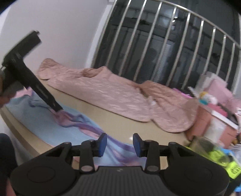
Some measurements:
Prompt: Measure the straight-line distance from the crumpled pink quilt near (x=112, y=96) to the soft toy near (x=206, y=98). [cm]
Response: 46.4

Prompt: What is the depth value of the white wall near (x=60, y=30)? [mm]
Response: 536

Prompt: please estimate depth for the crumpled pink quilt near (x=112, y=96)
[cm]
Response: 53.6

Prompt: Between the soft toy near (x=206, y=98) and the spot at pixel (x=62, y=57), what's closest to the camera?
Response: soft toy near (x=206, y=98)

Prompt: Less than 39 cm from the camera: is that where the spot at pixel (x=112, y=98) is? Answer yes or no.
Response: No

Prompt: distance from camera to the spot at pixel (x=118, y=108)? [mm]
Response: 425

